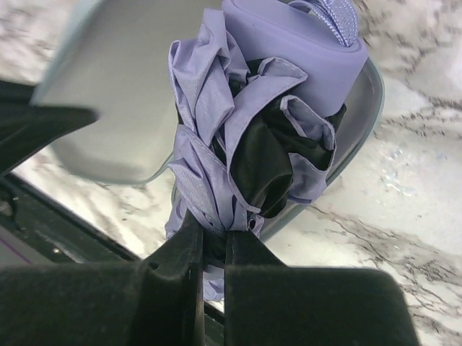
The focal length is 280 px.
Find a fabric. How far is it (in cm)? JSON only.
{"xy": [254, 151], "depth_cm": 8.7}
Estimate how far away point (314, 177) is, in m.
0.103
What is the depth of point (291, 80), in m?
0.083
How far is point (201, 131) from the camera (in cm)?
8.9
